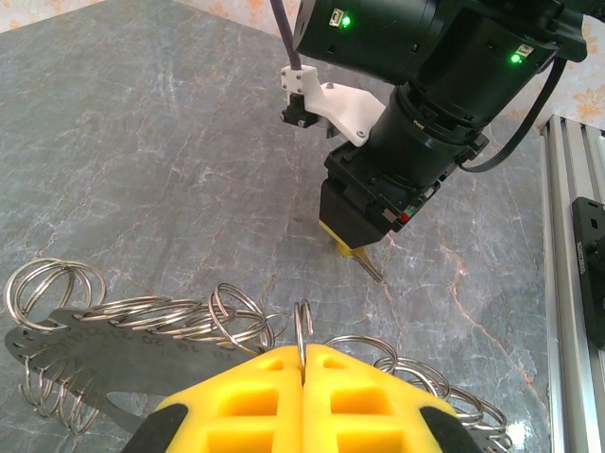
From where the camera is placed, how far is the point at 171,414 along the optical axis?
61mm

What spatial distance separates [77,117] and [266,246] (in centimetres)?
25.9

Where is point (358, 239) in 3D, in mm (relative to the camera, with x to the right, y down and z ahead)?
(46, 9, 279)

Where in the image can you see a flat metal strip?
[85,340]

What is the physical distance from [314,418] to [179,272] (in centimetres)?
24.7

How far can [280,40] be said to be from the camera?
602 mm

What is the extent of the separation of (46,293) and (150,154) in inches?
6.56

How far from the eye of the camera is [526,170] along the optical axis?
1.510 ft

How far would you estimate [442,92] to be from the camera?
0.190m

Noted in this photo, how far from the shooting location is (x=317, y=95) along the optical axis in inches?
10.20

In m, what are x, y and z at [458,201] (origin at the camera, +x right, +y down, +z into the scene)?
(0.172, -0.028, 0.398)

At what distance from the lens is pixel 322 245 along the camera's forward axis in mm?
328

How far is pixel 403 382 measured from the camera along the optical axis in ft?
0.236

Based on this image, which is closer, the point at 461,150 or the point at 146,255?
the point at 461,150

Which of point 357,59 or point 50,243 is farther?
point 50,243

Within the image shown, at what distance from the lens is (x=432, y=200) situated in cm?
39.3

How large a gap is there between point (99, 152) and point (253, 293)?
21.7 centimetres

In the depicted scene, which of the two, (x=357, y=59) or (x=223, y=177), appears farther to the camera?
(x=223, y=177)
